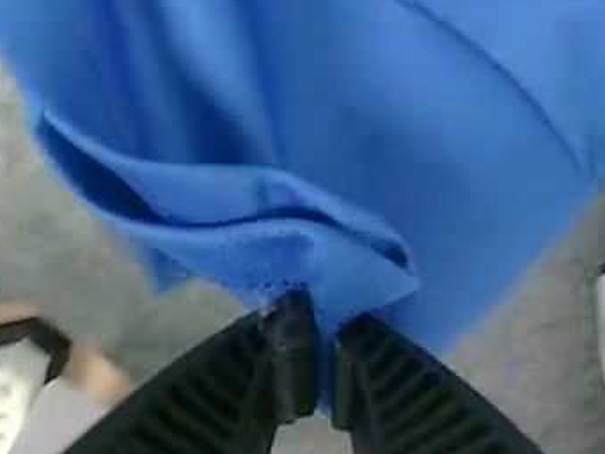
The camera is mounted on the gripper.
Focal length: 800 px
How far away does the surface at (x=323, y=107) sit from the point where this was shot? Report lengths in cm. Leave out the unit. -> 19.7
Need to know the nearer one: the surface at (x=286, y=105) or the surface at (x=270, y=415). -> surface at (x=270, y=415)
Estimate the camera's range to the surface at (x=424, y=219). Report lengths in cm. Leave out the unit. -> 20.9
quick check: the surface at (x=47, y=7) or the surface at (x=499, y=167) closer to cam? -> surface at (x=47, y=7)
